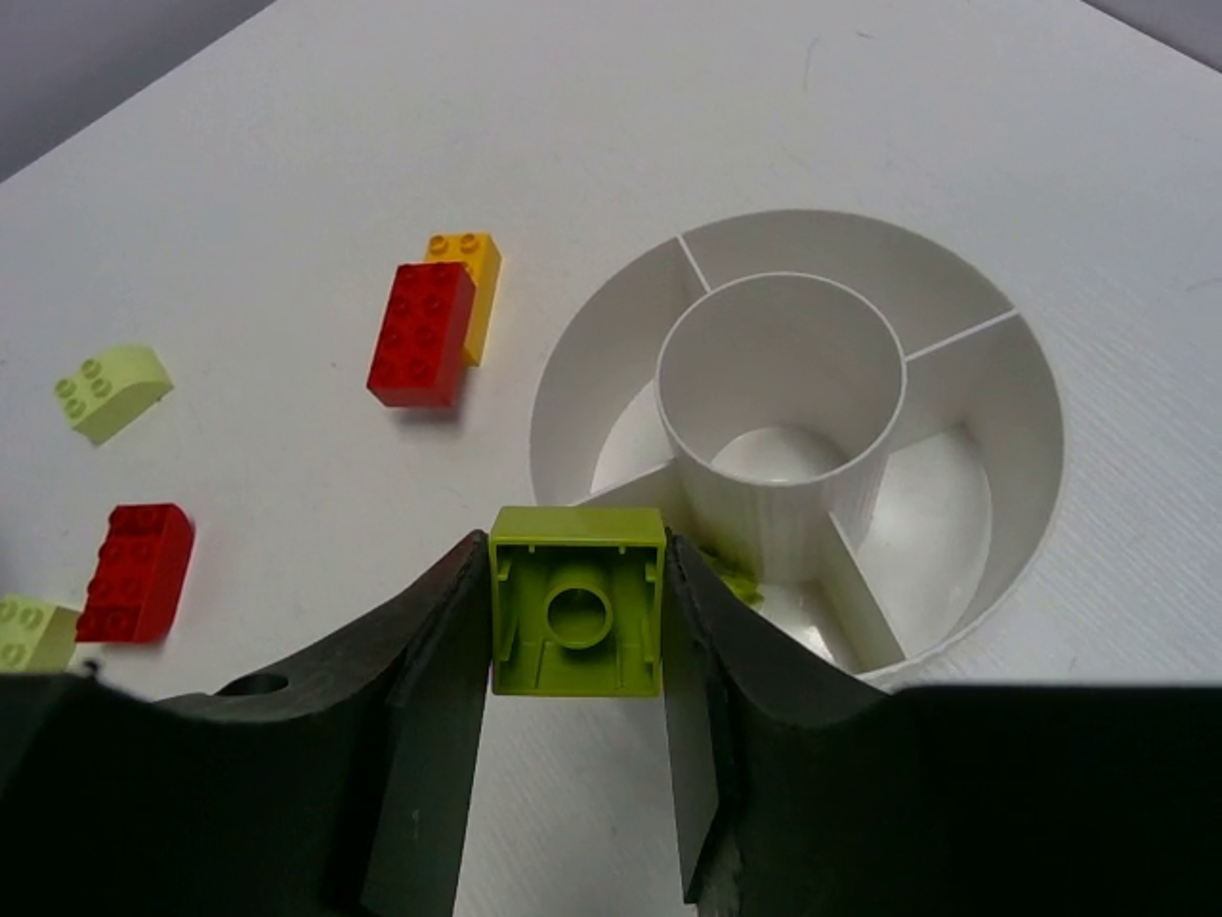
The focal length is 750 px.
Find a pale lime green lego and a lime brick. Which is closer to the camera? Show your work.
Pale lime green lego: pixel (121, 383), depth ≈ 37.5 cm
Lime brick: pixel (575, 572), depth ≈ 13.7 cm
Compare the depths: 13.7 < 37.5
Answer: lime brick
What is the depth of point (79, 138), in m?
0.50
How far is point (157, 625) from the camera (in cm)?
32.7
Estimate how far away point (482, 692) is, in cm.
12.6
